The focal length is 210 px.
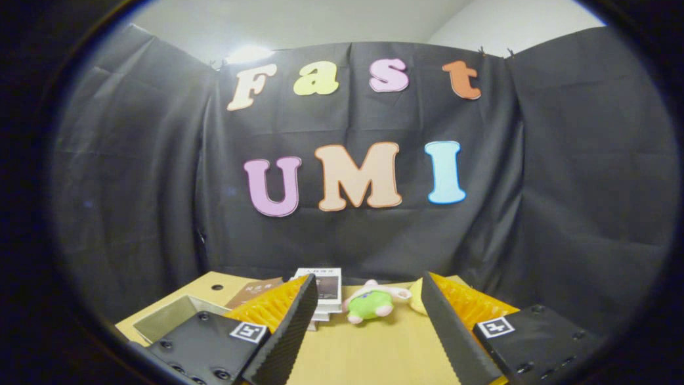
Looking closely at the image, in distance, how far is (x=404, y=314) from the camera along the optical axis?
1.758 ft

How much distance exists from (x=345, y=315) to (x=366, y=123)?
2.956 ft

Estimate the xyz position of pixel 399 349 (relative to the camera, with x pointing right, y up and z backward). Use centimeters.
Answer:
(12.4, -45.4, -38.5)

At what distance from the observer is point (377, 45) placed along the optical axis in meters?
0.970

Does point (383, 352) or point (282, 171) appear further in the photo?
point (282, 171)

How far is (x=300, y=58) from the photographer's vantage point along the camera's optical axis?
103.4cm

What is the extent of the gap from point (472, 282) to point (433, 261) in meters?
0.275

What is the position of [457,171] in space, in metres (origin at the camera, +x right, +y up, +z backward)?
(0.529, 0.115, -0.887)

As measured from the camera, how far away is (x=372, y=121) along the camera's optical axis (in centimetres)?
95.3

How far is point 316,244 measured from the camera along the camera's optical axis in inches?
37.96

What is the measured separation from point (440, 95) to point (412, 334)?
1162mm

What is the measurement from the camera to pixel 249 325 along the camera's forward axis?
71 millimetres

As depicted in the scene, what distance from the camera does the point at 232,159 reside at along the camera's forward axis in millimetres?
1031

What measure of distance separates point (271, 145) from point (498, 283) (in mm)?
1457

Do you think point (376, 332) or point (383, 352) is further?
point (376, 332)

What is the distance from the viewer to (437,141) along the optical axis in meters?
0.909

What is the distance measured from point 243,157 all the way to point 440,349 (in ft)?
3.914

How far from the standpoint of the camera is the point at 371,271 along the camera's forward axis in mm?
918

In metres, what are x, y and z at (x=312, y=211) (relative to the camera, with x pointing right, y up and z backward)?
(-0.134, -0.097, -0.972)

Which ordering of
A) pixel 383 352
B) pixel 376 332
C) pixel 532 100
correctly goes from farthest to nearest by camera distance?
1. pixel 532 100
2. pixel 376 332
3. pixel 383 352

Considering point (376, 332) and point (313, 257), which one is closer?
point (376, 332)

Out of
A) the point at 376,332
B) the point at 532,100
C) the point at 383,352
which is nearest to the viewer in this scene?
the point at 383,352

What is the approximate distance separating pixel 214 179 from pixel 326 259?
2.493ft
